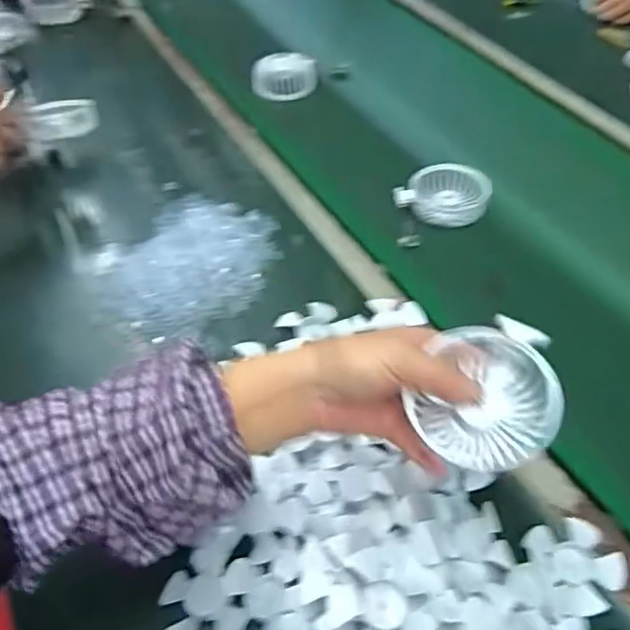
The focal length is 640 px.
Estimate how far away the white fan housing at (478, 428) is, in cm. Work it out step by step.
Edges: (402, 402), (565, 402)
Actual size ≈ 10.5 cm
Size in the image = 565 - 402 = 163 px
Distance from the camera = focal length * actual size / size in the image = 640 * 10.5 / 163 = 41.2 cm
